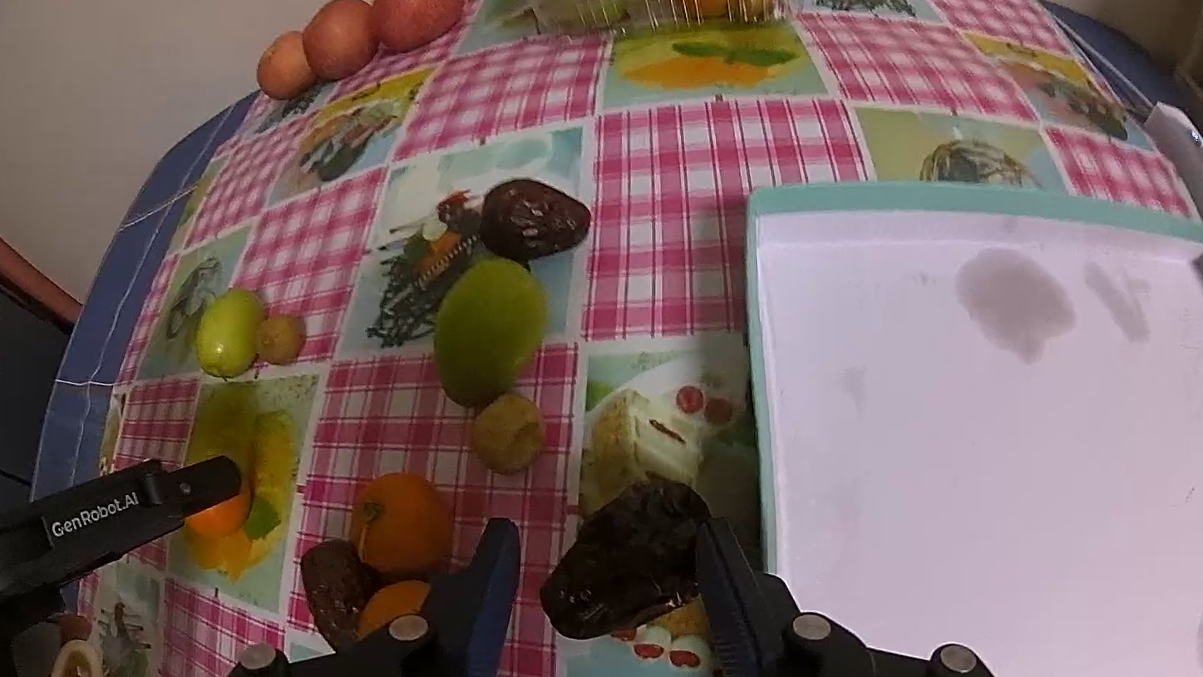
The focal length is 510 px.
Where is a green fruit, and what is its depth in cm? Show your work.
Location: (491, 315)
Edges: (444, 389), (528, 271)
Span in the image = sqrt((528 - 444)^2 + (389 - 271)^2) = 145 px
Actual span: about 5.0 cm
Depth = focal length * actual span / span in the image = 510 * 5.0 / 145 = 17.6 cm
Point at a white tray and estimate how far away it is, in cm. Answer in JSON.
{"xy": [1013, 427], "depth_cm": 13.3}
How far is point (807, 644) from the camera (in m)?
0.067
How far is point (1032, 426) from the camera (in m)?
0.131
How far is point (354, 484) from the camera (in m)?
0.187
